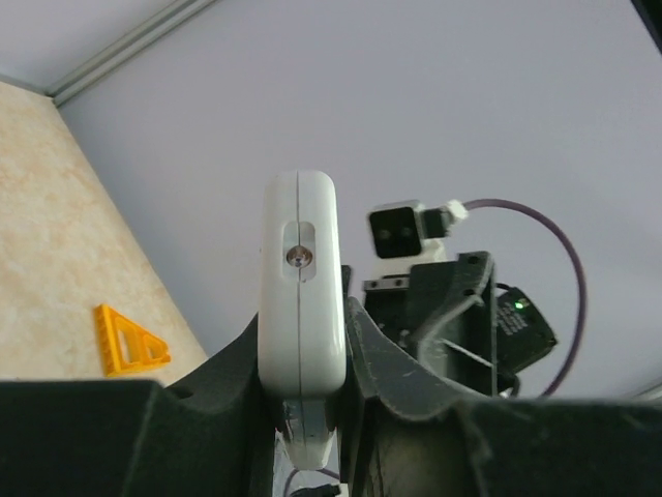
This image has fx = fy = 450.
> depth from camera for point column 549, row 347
351 mm
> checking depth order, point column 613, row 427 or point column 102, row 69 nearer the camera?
Point column 613, row 427
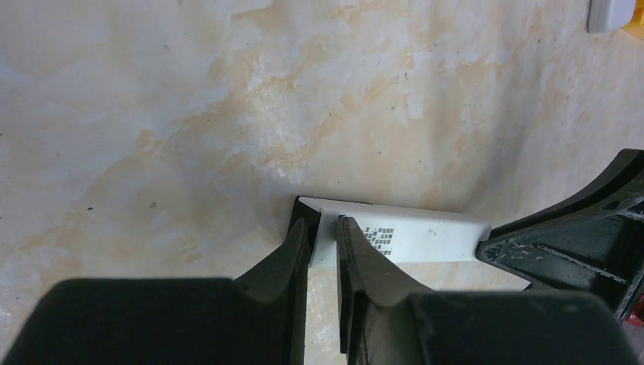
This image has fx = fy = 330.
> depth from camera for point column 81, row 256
118 mm
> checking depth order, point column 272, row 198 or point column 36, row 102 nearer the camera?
Point column 36, row 102
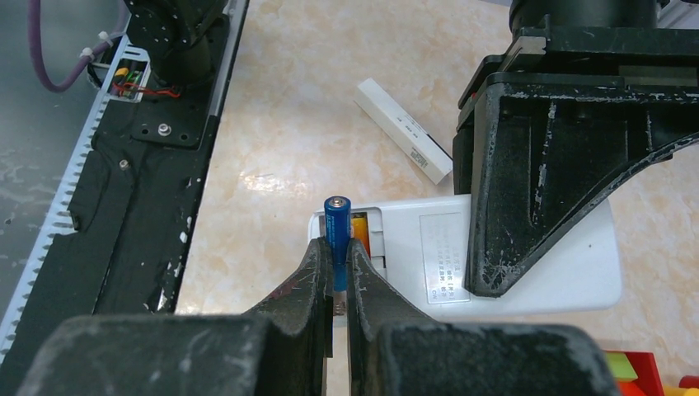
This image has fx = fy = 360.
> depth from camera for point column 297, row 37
478 mm
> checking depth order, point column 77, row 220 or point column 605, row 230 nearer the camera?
Point column 605, row 230
